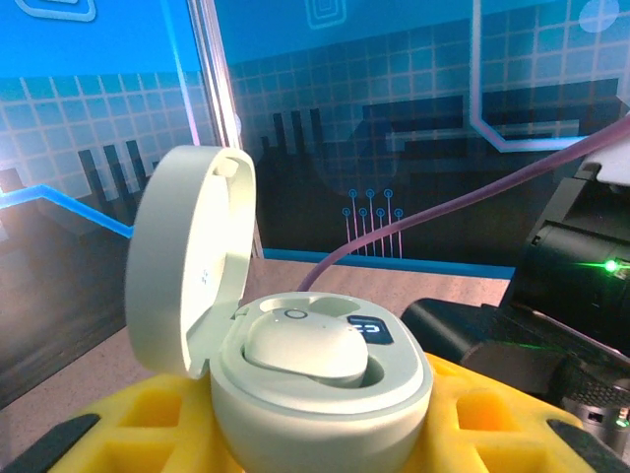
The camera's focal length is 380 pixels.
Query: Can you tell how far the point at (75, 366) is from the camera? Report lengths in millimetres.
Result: 567 mm.
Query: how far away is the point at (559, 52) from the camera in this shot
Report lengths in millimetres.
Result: 544 mm.
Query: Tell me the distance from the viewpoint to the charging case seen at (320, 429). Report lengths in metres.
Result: 0.051 m.
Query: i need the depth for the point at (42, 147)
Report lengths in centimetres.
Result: 53.5 cm.
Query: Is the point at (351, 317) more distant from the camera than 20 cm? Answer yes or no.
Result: No.
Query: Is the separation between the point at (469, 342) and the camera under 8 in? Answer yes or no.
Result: Yes.
